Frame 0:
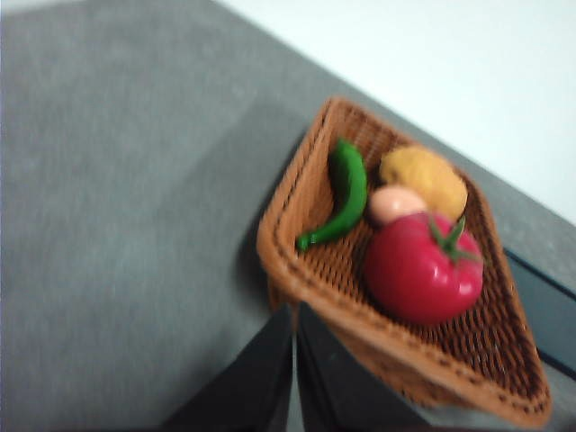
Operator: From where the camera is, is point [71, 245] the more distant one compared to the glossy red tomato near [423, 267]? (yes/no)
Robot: no
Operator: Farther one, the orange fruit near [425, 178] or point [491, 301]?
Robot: the orange fruit near [425, 178]
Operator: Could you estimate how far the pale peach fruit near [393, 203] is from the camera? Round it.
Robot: 36 cm
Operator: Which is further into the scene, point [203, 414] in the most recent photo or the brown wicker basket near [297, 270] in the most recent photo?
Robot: the brown wicker basket near [297, 270] in the most recent photo
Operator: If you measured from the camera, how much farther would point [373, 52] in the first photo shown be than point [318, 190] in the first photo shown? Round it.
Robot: 31 cm
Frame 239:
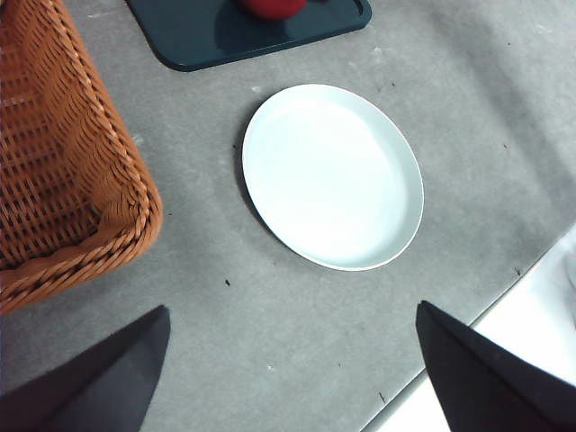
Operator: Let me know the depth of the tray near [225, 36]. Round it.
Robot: 40 cm
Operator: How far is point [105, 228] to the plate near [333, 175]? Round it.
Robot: 21 cm
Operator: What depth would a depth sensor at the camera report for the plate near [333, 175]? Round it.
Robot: 39 cm
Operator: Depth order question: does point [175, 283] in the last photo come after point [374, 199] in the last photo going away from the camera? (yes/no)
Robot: no
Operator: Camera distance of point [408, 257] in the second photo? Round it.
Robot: 40 cm
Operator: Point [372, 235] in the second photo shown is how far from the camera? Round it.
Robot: 39 cm
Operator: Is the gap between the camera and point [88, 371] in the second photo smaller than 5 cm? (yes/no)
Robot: no
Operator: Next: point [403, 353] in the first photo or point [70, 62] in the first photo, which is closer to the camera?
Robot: point [403, 353] in the first photo
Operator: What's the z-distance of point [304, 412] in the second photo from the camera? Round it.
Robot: 31 cm
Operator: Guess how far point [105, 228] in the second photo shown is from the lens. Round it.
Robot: 28 cm
